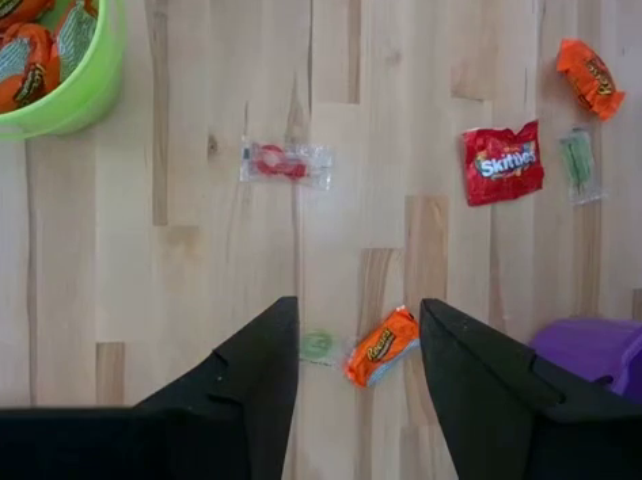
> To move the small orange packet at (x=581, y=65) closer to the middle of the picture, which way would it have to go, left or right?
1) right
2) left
2
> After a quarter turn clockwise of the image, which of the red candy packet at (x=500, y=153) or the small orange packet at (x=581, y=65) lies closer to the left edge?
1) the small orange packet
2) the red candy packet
2
